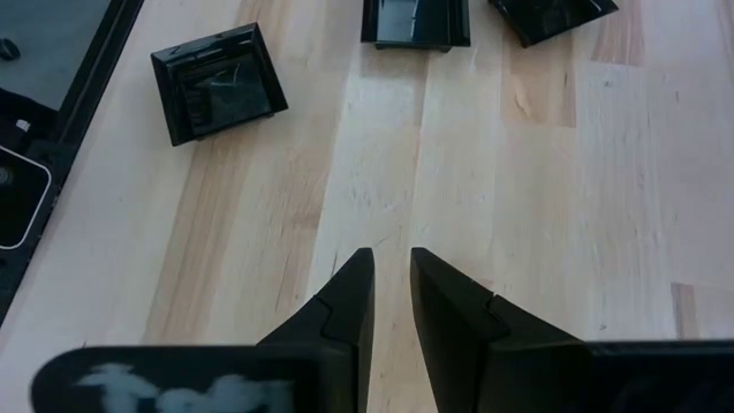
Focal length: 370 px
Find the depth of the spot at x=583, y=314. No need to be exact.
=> 182 mm
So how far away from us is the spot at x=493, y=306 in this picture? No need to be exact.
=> 72 mm
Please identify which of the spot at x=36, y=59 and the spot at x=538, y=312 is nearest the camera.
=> The spot at x=538, y=312
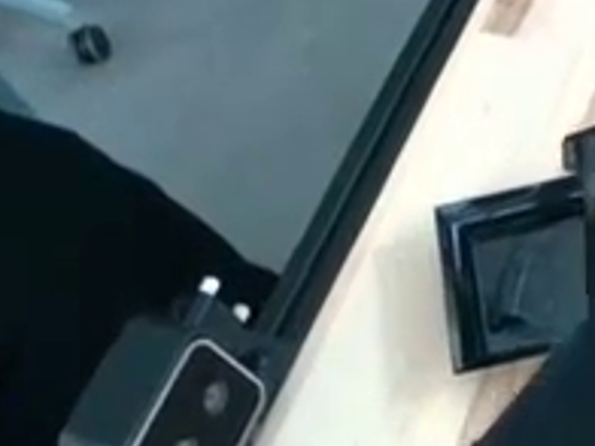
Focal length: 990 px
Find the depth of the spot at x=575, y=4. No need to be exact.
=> 381 mm
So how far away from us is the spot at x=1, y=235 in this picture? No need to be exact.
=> 684 mm
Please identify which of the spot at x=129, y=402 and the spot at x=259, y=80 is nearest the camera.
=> The spot at x=129, y=402
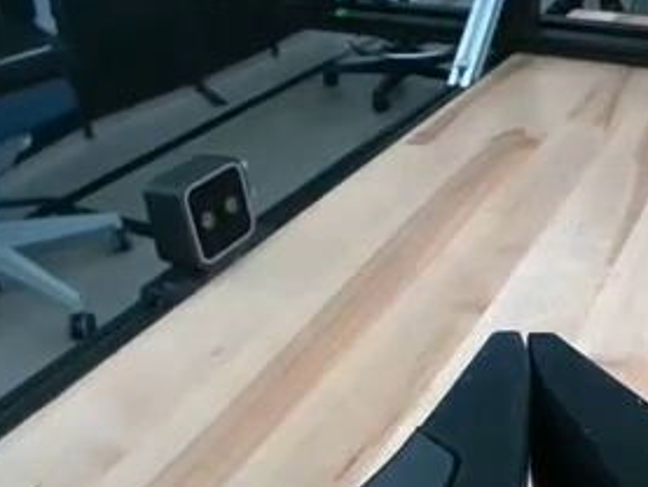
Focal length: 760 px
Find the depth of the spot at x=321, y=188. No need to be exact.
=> 499 mm
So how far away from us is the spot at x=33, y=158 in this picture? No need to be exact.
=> 3089 mm
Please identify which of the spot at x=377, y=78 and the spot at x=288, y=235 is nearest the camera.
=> The spot at x=288, y=235
